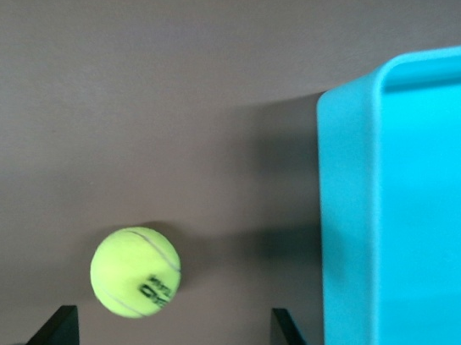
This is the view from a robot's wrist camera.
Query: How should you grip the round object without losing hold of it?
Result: Close your fingers evenly on opposite sides of its middle so it doesn't roll away.
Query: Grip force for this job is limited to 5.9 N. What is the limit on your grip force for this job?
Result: Your grip force is limited to 5.9 N.
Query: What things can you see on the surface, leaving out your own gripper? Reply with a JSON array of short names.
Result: ["yellow-green tennis ball", "bright blue plastic container"]
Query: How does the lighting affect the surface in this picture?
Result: The light casts soft, dark shadows on the grey surface beside the objects.
Query: Find the gripper-frame vertical offset from the pointing axis to the ball at 136,271.
Result: Offset is 0.4 centimeters up.
